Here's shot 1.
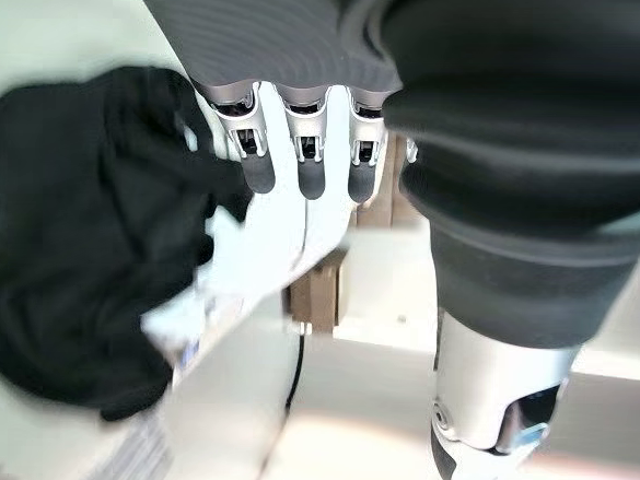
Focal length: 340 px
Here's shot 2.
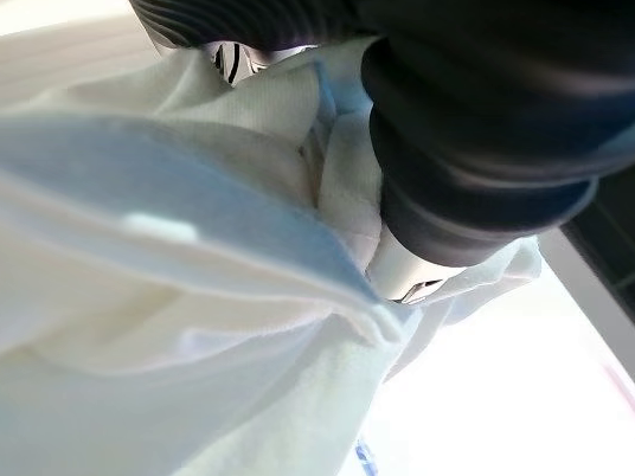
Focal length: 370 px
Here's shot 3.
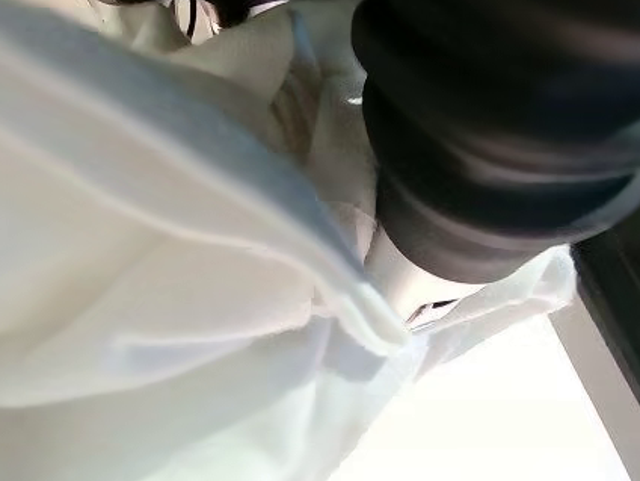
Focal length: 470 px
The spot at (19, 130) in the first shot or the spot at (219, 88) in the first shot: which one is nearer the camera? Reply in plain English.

That would be the spot at (219, 88) in the first shot.

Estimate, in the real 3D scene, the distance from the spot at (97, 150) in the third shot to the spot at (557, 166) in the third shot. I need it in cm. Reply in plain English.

Best guess: 8.8 cm.

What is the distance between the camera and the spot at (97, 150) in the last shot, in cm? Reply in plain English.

That's 8.7 cm.

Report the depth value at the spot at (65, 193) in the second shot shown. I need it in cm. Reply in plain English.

About 8.8 cm.

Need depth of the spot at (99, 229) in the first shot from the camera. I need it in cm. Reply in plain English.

The spot at (99, 229) in the first shot sits about 26.9 cm away.

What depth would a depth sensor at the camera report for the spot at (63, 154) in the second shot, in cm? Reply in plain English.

9.1 cm, roughly.

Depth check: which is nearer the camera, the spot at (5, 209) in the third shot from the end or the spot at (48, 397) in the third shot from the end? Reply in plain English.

The spot at (5, 209) in the third shot from the end is closest.

